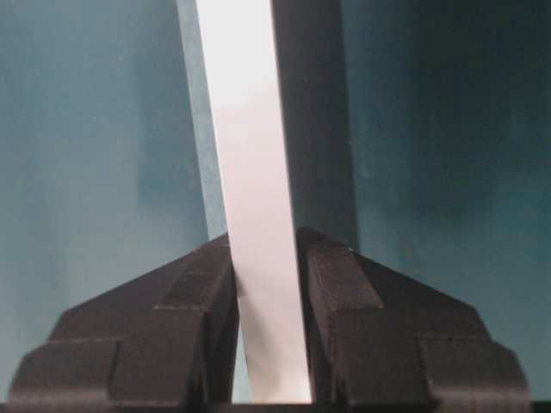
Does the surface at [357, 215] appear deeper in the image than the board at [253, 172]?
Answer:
Yes
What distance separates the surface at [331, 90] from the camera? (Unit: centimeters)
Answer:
Looks like 16.7 cm.
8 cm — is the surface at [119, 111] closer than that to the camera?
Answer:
No
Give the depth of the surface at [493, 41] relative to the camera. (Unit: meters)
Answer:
Maybe 0.162 m.
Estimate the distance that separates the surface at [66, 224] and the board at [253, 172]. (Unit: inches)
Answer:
My estimate is 3.5 in.
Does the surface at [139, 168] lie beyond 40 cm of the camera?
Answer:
No
